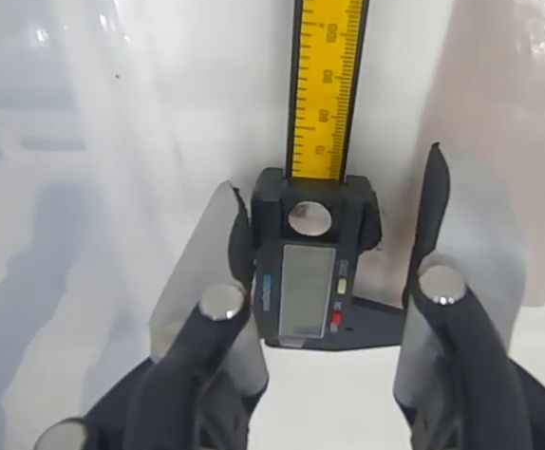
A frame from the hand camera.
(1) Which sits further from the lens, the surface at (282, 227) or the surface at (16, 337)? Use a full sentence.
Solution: When the surface at (16, 337) and the surface at (282, 227) are compared by camera distance, the farther is the surface at (16, 337).
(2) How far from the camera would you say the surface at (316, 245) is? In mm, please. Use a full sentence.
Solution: The z-distance from the camera to the surface at (316, 245) is 116 millimeters.
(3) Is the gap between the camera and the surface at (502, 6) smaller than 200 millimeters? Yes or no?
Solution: Yes.
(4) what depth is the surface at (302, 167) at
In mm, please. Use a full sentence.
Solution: Relative to the camera, the surface at (302, 167) sits at a depth of 113 millimeters.
